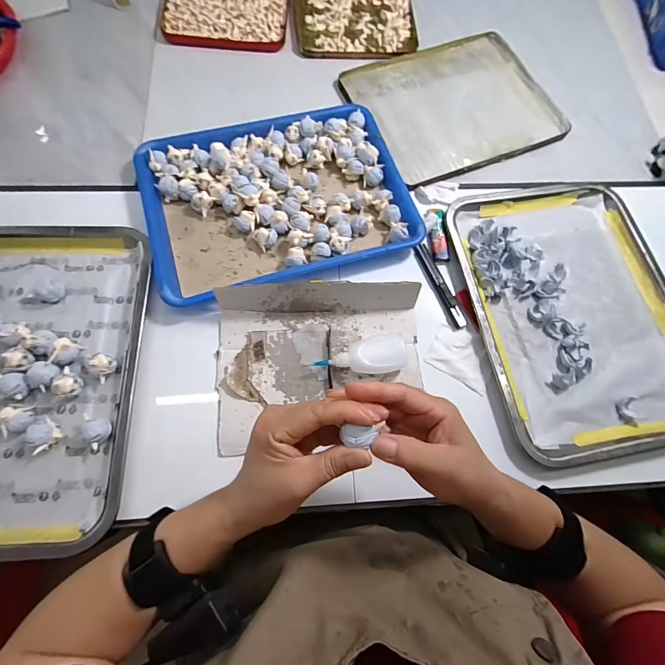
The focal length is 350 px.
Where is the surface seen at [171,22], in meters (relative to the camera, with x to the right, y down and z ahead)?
(-0.253, -0.487, 0.544)

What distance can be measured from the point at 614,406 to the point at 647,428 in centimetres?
3.4

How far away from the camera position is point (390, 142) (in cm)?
50.7

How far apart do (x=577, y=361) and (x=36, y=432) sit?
0.582 metres

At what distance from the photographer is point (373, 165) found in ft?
1.543

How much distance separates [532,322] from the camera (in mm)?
434

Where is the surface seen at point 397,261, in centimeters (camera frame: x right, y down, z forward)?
(8.6, -9.4, 46.0)

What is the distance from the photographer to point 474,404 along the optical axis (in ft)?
1.329

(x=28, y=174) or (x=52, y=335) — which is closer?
(x=52, y=335)

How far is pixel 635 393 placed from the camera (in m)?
0.392

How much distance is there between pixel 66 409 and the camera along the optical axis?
371 mm

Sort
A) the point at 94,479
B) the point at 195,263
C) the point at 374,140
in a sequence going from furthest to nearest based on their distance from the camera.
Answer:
the point at 374,140, the point at 195,263, the point at 94,479

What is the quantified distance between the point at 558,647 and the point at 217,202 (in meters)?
0.521

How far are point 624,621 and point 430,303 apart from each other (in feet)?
1.058

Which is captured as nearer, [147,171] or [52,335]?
[52,335]

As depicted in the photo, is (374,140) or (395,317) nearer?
(395,317)

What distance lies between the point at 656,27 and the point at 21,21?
39.19 inches

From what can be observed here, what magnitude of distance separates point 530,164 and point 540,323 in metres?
0.246

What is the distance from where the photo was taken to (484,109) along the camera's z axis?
532 millimetres

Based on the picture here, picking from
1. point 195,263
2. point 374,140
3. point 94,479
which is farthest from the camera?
point 374,140

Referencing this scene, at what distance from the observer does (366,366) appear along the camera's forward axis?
1.253 feet

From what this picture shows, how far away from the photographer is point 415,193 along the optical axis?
19.23 inches

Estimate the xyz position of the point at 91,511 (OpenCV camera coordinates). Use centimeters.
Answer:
(-24.0, 17.8, 34.4)
